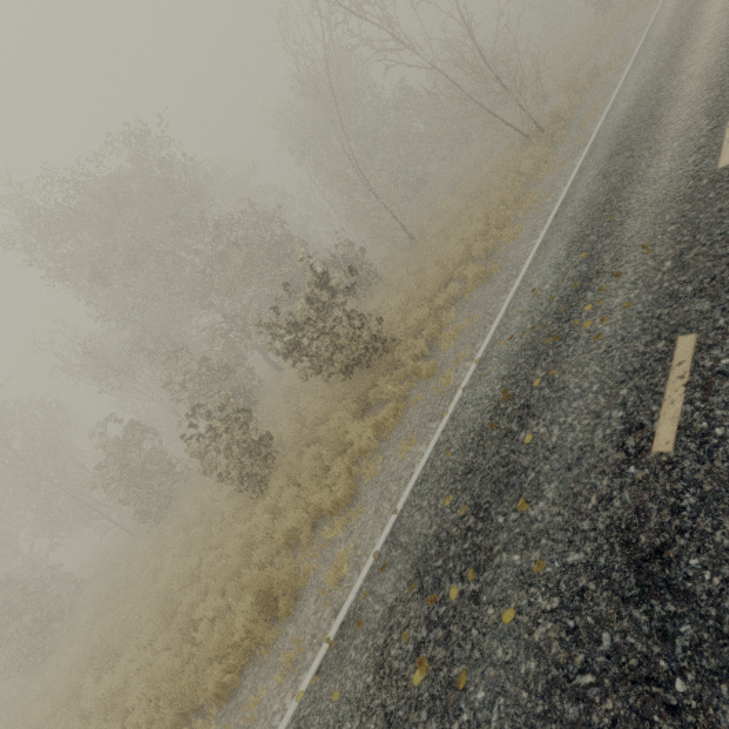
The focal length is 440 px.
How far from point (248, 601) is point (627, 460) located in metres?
6.10

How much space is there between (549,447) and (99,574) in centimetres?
2545

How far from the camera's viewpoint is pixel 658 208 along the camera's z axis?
706 cm

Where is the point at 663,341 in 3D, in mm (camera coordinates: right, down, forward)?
(3294, -275, 5093)

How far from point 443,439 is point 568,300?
2.99 m

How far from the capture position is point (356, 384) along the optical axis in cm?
1176

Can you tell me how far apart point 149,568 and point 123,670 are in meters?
4.91

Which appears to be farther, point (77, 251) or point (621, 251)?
point (77, 251)

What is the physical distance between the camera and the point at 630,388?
499 centimetres

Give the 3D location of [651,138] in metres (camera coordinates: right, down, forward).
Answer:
(5.84, -4.66, 9.09)

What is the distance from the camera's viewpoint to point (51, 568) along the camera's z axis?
2177cm

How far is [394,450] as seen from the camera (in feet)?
28.4

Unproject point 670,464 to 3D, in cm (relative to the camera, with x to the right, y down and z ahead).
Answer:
(264, 85, 408)

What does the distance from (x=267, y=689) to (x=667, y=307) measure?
7.32 metres

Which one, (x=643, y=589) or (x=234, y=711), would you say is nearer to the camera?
(x=643, y=589)

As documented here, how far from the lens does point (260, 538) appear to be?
1001 cm

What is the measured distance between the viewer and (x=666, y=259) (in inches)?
238

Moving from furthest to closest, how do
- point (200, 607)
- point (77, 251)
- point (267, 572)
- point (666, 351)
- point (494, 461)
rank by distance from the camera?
1. point (77, 251)
2. point (200, 607)
3. point (267, 572)
4. point (494, 461)
5. point (666, 351)

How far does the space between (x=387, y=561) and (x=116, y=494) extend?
16.9 meters

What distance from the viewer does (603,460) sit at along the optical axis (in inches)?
182

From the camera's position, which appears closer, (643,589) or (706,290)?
(643,589)

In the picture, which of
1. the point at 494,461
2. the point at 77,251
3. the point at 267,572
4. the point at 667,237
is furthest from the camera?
the point at 77,251

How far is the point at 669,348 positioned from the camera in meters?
4.97
